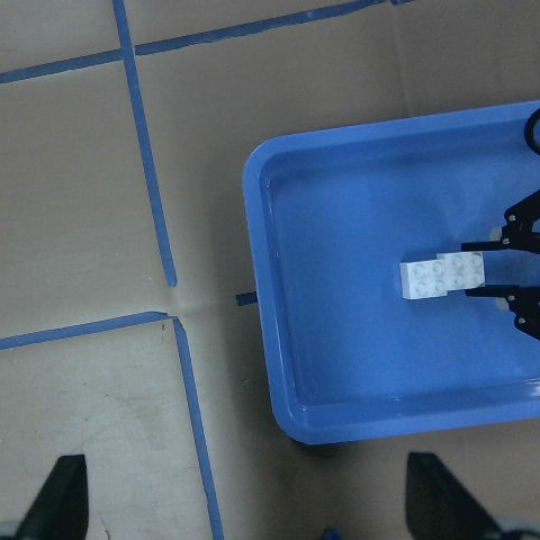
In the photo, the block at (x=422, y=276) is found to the right of the gripper.
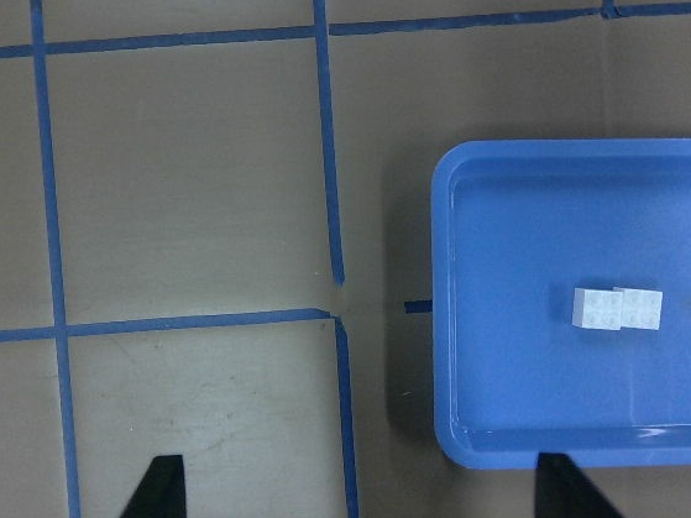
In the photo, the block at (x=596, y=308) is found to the right of the gripper.
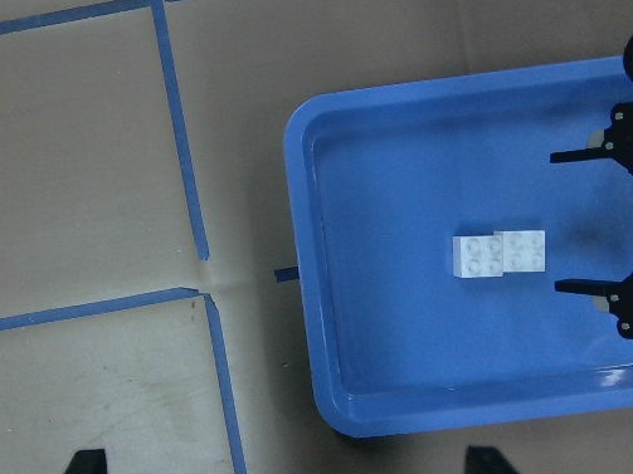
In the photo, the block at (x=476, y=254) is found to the right of the gripper.
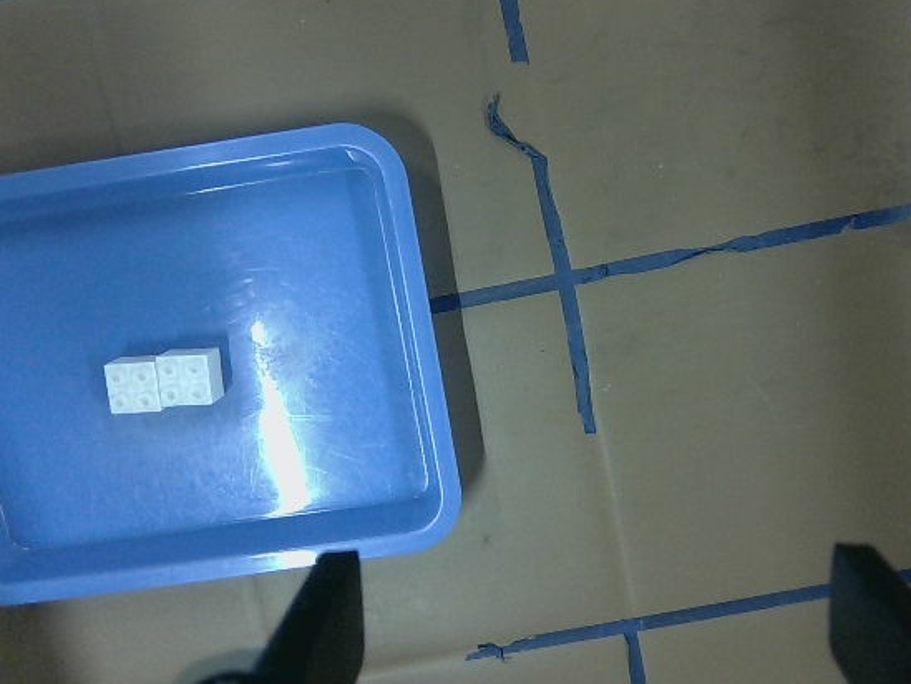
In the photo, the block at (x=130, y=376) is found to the left of the gripper.
